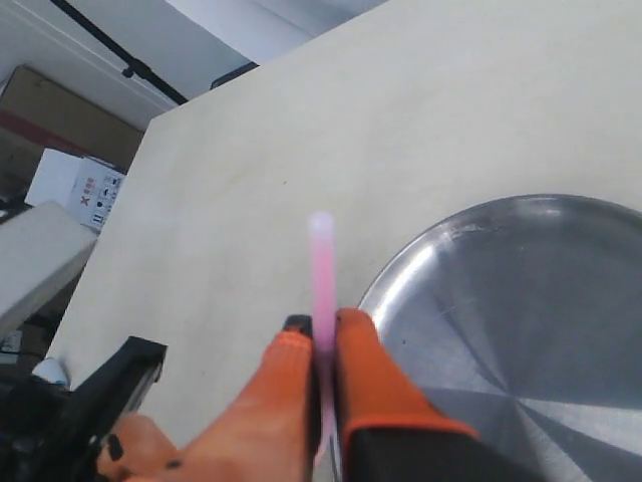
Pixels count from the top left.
- From this vantage point, how far off is the surface at [236, 289]?
(1) 2587 millimetres
(2) 1211 millimetres
(3) 567 millimetres
(4) 265 millimetres
- 3
- depth from camera for the surface at [417, 404]
(1) 163 millimetres
(2) 681 millimetres
(3) 80 millimetres
(4) 334 millimetres
- 3
- What's the camera's distance to the surface at [166, 302]?
(1) 272 millimetres
(2) 424 millimetres
(3) 1029 millimetres
(4) 660 millimetres
- 4
- Please compare the surface at [277, 323] and the surface at [205, 321] and say which is nearer to the camera.
(1) the surface at [205, 321]
(2) the surface at [277, 323]
- 2
